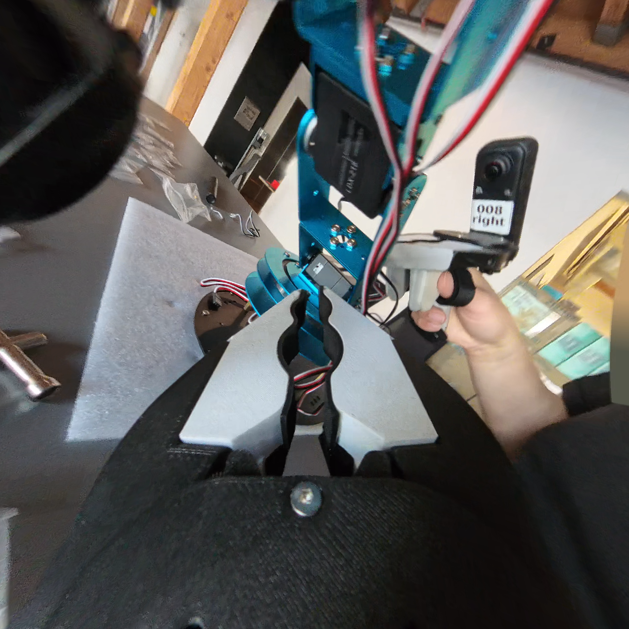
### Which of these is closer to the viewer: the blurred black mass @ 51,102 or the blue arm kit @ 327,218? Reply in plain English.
The nearer one is the blurred black mass.

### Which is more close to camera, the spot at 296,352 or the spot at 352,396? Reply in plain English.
The closer one is the spot at 352,396.

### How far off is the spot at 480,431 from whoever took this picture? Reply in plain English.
That's 6.6 cm.

